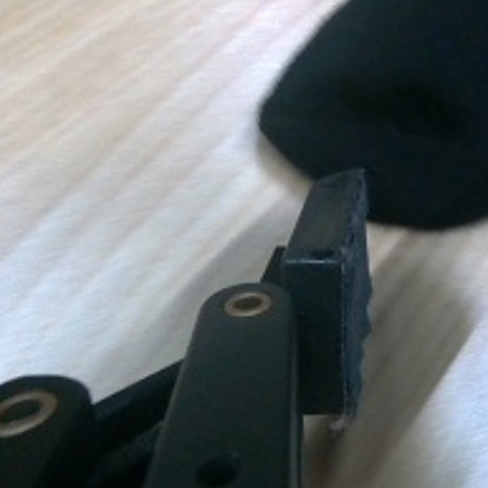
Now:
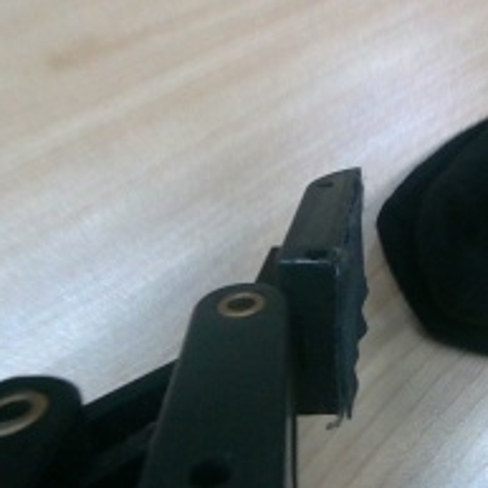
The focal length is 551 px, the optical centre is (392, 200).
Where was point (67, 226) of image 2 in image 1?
out of view
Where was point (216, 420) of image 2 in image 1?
on the gripper
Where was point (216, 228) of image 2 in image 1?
out of view
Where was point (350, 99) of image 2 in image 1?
out of view
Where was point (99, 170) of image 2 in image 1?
out of view
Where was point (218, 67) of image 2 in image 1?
out of view
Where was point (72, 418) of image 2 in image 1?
on the gripper
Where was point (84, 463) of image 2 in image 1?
on the gripper
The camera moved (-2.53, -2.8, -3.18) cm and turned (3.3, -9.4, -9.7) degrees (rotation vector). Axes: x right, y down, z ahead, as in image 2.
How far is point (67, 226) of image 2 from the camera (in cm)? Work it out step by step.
Match in image 1: out of view, so can't triangulate
Depth by eye ≈ 14.7 cm
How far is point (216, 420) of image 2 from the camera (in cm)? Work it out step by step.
Match in image 1: it moves with the camera, so can't triangulate
Depth by eye ≈ 5.4 cm
